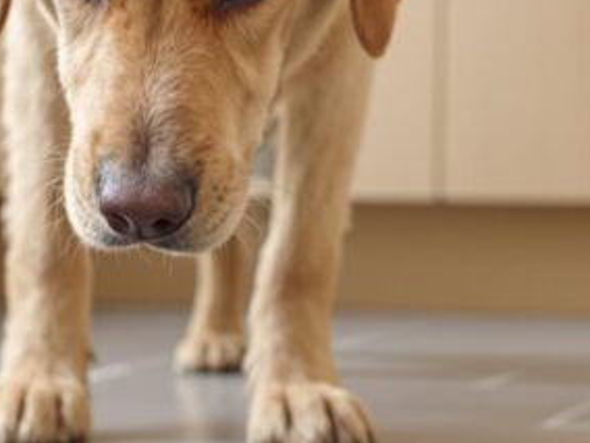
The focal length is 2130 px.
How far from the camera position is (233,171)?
6.76ft

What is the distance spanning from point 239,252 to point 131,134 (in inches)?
48.1

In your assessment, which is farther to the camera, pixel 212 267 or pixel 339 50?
pixel 212 267

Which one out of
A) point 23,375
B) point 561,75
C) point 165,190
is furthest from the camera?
point 561,75

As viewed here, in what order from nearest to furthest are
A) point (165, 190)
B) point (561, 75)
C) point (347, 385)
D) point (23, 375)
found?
point (165, 190), point (23, 375), point (347, 385), point (561, 75)

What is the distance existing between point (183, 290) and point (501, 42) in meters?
0.87

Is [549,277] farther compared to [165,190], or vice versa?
[549,277]

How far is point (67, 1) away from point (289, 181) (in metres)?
0.52

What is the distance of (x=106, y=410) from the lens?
2.74 metres

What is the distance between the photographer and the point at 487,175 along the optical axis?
13.1 ft

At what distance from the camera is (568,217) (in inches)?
163

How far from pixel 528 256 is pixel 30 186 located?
71.5 inches

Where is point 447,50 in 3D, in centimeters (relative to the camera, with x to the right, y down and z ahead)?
(28, -31, 397)

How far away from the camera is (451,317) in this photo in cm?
413

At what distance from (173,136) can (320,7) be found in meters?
0.42

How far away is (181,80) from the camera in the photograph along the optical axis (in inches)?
80.4

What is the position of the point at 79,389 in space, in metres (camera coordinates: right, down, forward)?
(-0.25, 0.20, 2.47)

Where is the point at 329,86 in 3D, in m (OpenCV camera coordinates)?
(0.04, -0.16, 2.58)

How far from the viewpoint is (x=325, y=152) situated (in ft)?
8.53

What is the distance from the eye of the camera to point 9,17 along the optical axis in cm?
261

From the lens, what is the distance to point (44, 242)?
2.50m

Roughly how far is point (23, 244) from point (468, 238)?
1804mm
